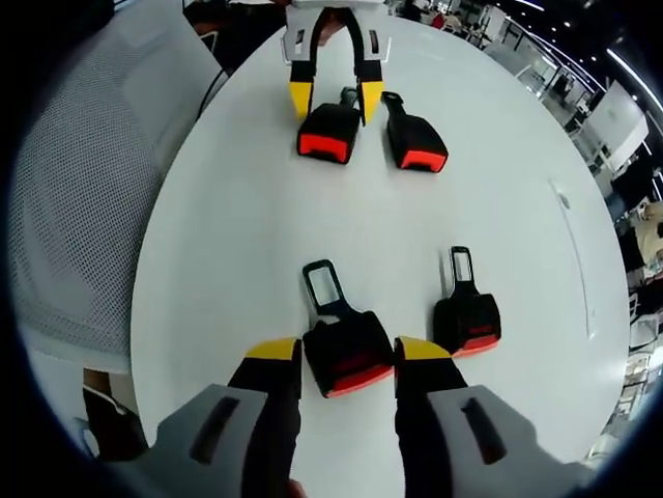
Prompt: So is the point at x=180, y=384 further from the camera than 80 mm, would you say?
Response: yes

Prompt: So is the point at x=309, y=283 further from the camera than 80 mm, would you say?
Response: yes

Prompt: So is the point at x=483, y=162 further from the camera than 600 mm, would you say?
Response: no

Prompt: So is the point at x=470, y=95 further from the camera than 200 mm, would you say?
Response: yes

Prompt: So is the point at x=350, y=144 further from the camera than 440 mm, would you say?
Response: no

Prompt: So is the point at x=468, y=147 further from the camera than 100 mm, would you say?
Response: yes

